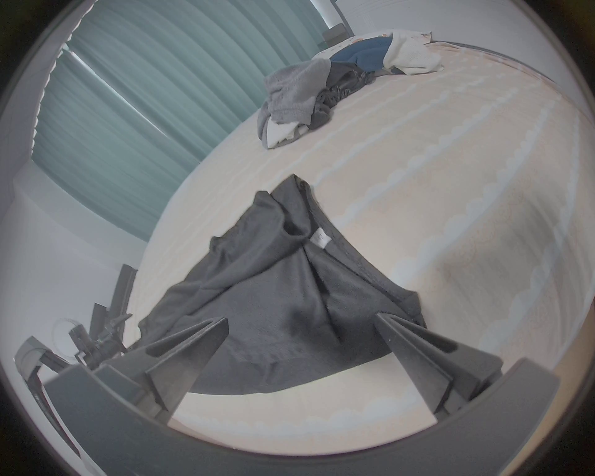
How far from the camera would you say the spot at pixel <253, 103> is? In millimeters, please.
1030mm

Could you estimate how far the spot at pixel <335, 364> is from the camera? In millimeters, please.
93mm

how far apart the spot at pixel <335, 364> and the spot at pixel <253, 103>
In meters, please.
1.537m

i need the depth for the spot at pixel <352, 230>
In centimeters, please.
14.7cm

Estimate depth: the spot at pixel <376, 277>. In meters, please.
0.115m

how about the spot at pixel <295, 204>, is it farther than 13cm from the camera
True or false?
true

